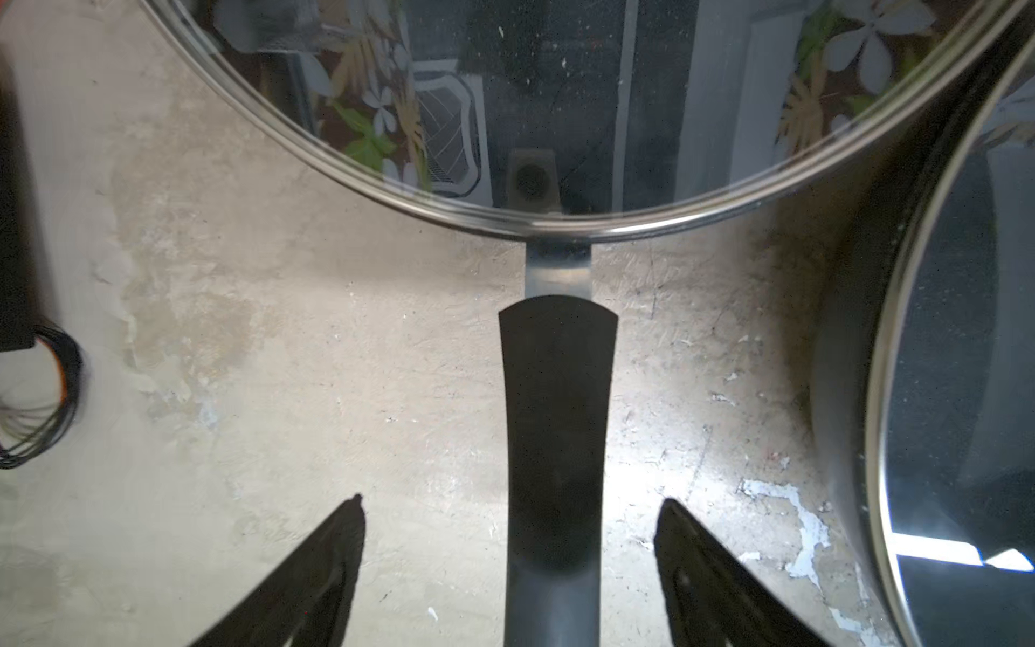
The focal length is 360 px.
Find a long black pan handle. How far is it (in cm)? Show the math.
Position in the image: (555, 331)
Endpoints: (509, 470), (602, 470)
Apparent size = 602 - 509 = 93 px
Actual size ≈ 2.8 cm
Depth = focal length * actual size / apparent size = 360 * 2.8 / 93 = 10.8 cm
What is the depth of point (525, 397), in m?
0.108
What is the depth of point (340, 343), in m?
0.203
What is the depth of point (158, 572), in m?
0.221
